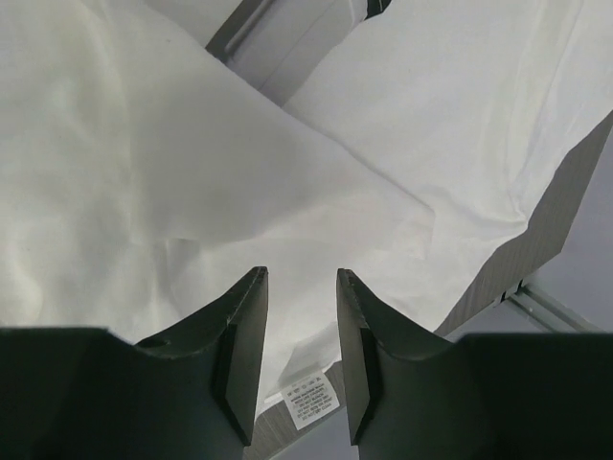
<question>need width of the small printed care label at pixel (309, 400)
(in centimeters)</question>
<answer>2.9 centimeters</answer>
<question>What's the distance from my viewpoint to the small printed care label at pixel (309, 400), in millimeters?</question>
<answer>220 millimeters</answer>
